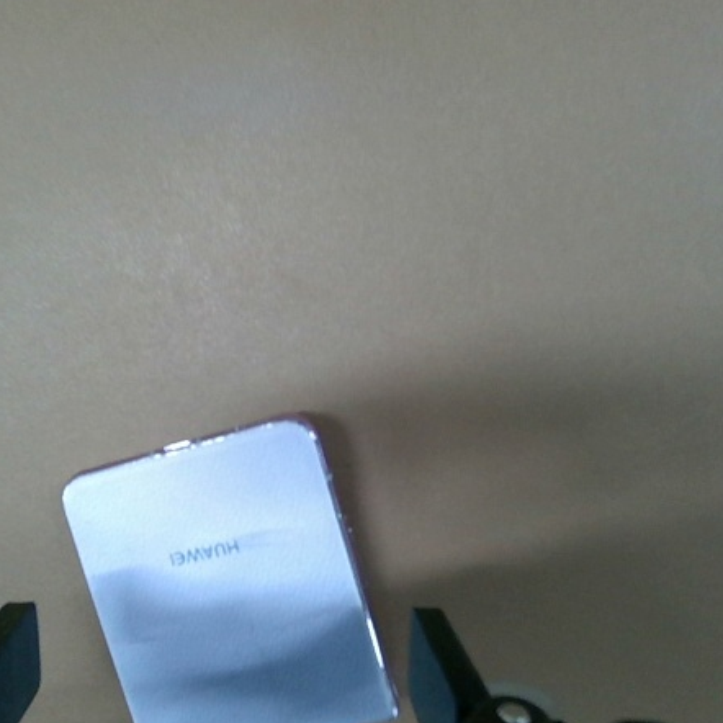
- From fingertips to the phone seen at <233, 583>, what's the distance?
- 1.2 cm.
